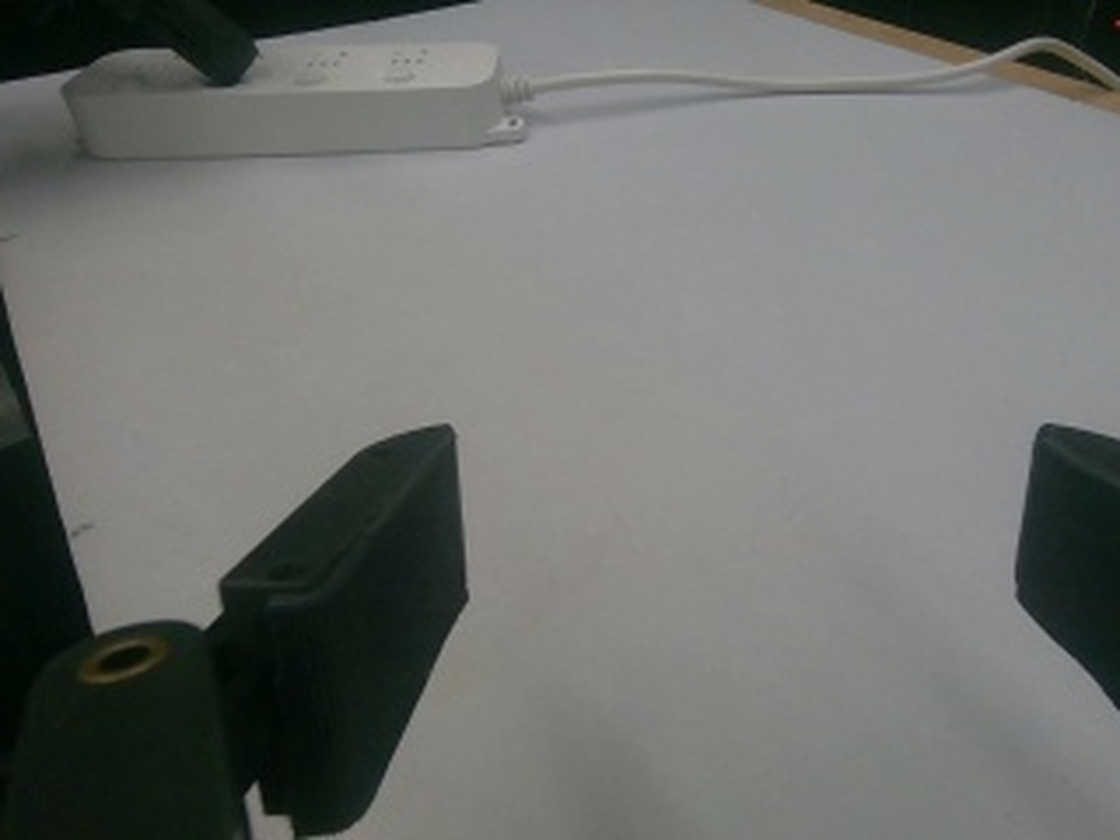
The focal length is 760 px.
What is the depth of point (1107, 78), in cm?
46.5
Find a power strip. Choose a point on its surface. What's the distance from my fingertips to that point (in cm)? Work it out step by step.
Where the fingertips would meet: at (717, 463), depth ≈ 11.2 cm
Power strip: at (365, 96), depth ≈ 36.1 cm
Ahead = object depth - fingertip depth = 36.1 - 11.2 = 24.9 cm
Right of the fingertips ≈ -14.8 cm
Down from the fingertips ≈ -16.1 cm
Distance = √(ahead² + right² + down²) = √(24.9² + (-14.8)² + (-16.1)²) = 33.1 cm
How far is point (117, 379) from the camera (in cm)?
24.2
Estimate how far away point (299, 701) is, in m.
0.06
